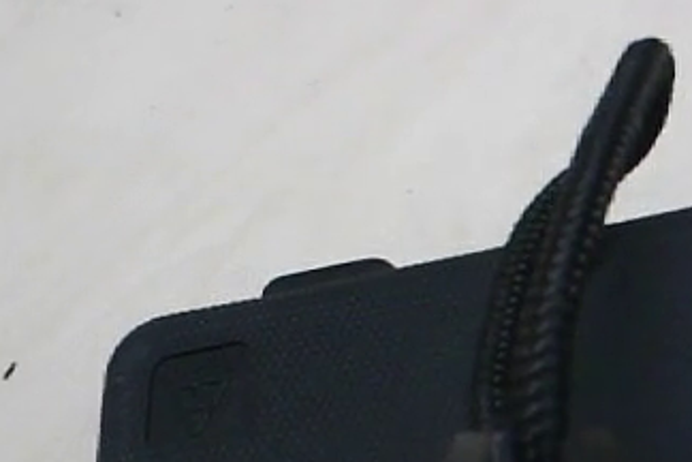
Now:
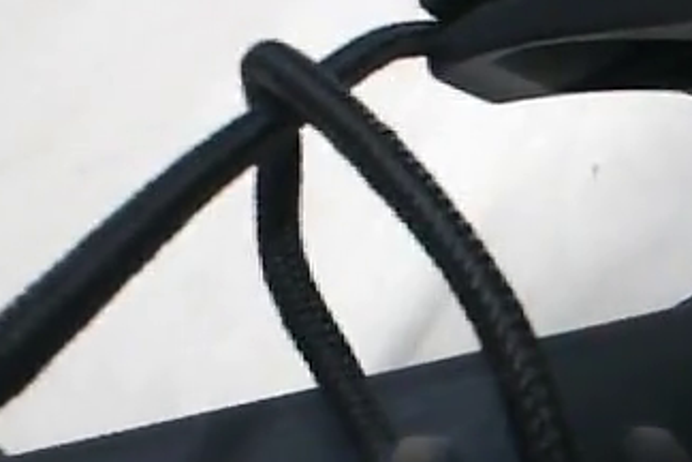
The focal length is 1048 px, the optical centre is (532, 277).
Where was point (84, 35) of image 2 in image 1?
out of view
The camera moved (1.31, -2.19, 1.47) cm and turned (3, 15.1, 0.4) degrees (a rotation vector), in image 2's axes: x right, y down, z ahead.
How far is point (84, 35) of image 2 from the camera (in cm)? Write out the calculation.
Match in image 1: out of view, so can't triangulate
Depth ≈ 33.3 cm
